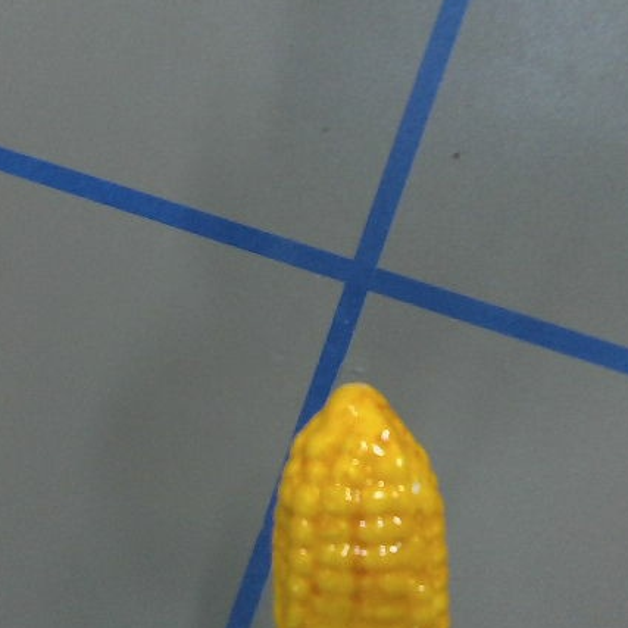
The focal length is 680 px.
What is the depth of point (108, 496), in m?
0.302
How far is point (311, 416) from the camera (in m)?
0.292
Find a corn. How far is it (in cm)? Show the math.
Position in the image: (359, 531)
Edges: (275, 527), (443, 527)
Span in pixels = 443 − 275 = 168 px
Actual span ≈ 3.4 cm
Depth = focal length × actual span ÷ span in pixels = 680 × 3.4 ÷ 168 = 13.8 cm
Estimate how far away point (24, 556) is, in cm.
30.7
